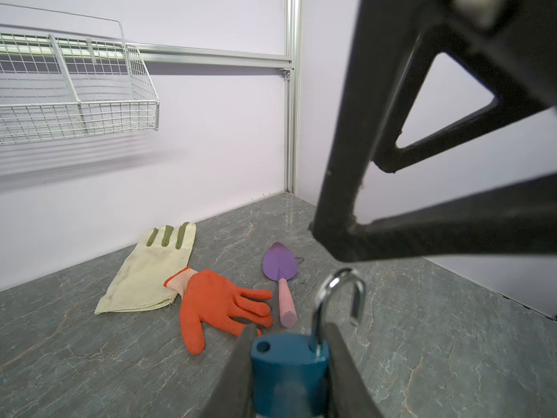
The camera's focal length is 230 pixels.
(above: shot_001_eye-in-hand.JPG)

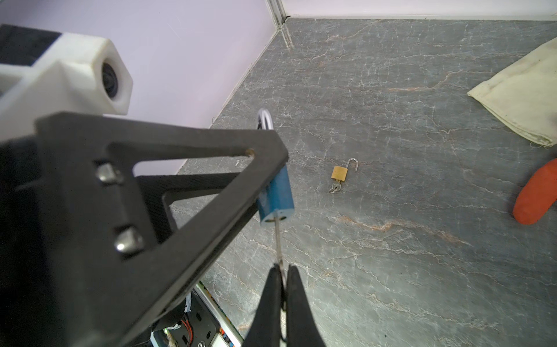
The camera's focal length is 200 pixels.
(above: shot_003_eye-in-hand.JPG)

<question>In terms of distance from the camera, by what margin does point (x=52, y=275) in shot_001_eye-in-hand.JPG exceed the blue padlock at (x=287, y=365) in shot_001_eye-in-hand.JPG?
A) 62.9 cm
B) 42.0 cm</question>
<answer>B) 42.0 cm</answer>
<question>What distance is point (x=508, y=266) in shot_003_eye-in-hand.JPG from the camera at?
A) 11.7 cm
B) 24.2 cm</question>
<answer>B) 24.2 cm</answer>
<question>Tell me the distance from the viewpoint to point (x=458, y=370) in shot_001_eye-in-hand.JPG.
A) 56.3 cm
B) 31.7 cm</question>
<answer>B) 31.7 cm</answer>
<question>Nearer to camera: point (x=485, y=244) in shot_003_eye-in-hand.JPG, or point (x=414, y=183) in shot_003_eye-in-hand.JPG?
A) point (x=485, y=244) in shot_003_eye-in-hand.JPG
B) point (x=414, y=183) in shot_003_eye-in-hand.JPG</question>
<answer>A) point (x=485, y=244) in shot_003_eye-in-hand.JPG</answer>
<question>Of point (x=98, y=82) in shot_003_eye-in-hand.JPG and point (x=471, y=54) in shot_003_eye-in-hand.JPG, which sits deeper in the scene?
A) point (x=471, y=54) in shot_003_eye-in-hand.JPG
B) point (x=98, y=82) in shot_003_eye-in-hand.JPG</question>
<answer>A) point (x=471, y=54) in shot_003_eye-in-hand.JPG</answer>
